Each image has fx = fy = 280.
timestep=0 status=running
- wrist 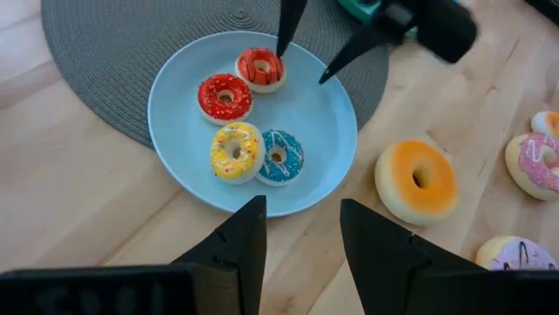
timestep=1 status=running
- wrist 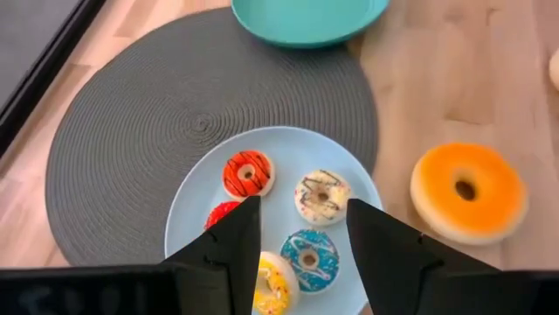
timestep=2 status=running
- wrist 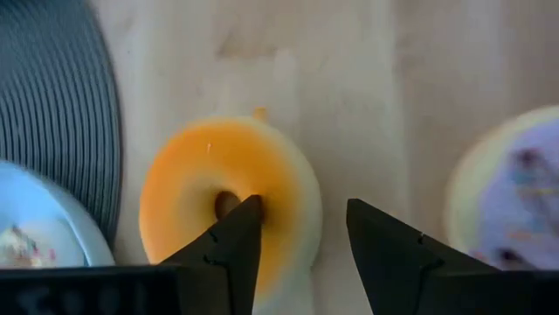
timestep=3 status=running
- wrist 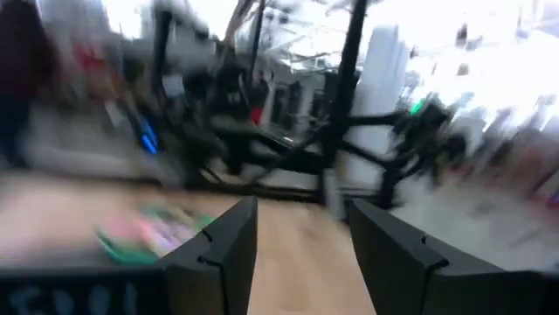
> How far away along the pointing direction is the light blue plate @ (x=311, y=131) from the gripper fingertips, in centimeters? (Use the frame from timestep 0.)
17.3 centimetres
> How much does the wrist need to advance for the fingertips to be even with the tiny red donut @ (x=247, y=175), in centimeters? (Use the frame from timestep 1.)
14.2 centimetres
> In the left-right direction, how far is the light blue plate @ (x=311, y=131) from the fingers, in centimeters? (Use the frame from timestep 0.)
right: 1.8 centimetres
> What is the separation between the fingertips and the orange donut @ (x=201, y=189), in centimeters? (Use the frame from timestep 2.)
4.9 centimetres
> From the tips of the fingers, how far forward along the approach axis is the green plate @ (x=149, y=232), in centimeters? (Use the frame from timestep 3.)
25.6 centimetres
